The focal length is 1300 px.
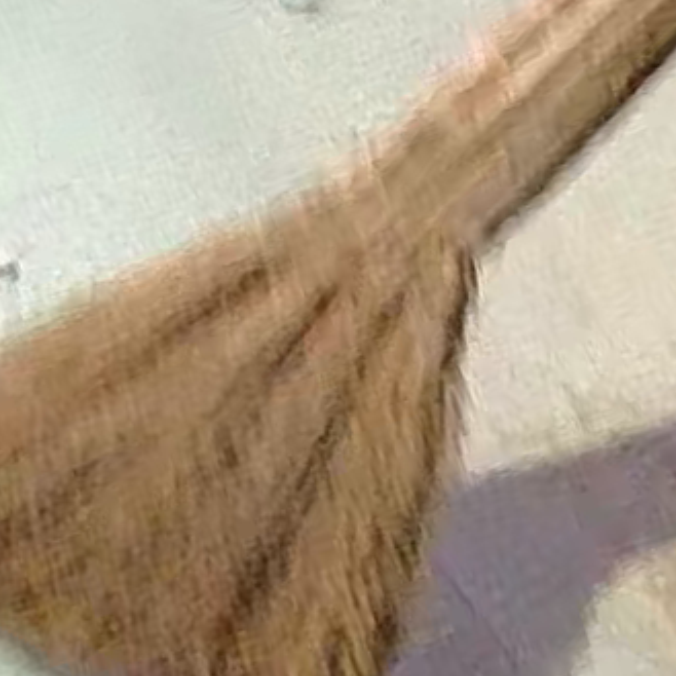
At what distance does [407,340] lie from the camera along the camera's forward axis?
499mm

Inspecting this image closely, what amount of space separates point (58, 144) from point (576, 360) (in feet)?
1.05

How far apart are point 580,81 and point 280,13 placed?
14.02 inches

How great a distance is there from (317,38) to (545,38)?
0.35 m

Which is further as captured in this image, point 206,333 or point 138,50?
point 138,50

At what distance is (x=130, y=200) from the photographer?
0.74 m

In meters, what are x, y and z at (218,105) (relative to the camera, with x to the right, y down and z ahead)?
(-0.070, -0.137, 0.759)

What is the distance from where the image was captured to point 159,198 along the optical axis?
74.5 centimetres

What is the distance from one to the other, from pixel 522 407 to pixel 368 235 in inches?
10.88

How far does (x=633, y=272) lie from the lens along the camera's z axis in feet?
2.48

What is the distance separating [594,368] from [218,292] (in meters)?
0.31

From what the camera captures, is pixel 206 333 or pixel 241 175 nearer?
pixel 206 333

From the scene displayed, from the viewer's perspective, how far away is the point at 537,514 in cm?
70.6

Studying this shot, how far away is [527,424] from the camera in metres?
0.73

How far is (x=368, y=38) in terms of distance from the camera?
0.77 metres

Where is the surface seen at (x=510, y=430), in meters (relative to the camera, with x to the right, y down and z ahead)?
(0.095, 0.050, 0.731)

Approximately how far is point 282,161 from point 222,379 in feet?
0.92

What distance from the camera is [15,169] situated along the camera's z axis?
28.65 inches

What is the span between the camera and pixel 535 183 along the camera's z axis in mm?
479

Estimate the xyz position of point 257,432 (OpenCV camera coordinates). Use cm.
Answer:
(-3.1, 3.6, 51.1)
